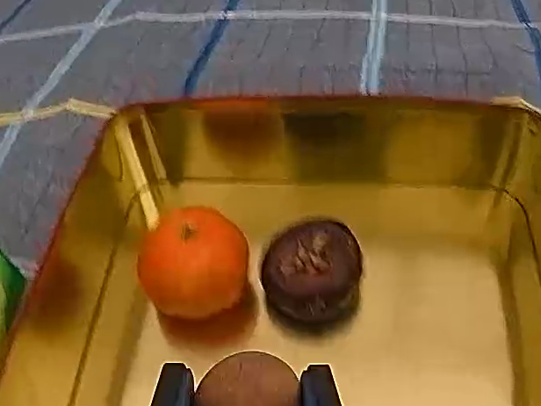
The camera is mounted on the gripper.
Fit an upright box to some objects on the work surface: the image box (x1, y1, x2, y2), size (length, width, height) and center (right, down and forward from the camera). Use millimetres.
1. orange fruit: [137, 207, 249, 320], [36, 33, 35], [-25, 28, 191] mm

